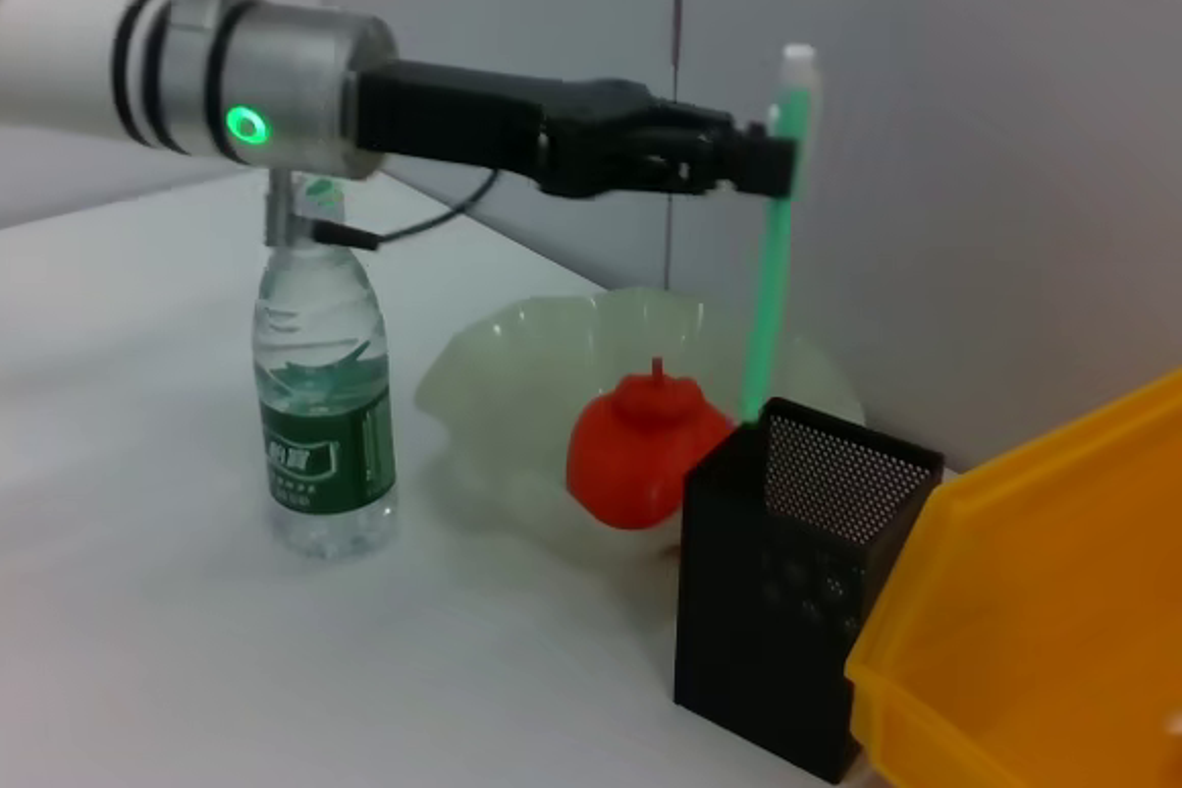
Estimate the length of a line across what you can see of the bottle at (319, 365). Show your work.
Real size ~ 5.7 cm
Opposite edges: (256, 370), (386, 360)
Apparent size = sqrt((386 - 256)**2 + (370 - 360)**2) = 130 px
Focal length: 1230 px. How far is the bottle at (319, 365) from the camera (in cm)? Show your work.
Distance from the camera = focal length * real size / apparent size = 1230 * 5.7 / 130 = 53.9 cm
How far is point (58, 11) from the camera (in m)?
0.46
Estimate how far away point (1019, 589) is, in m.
0.46
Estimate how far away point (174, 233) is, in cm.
92.2
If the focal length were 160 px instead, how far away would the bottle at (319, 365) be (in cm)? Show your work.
Distance from the camera = focal length * real size / apparent size = 160 * 5.7 / 130 = 7.0 cm
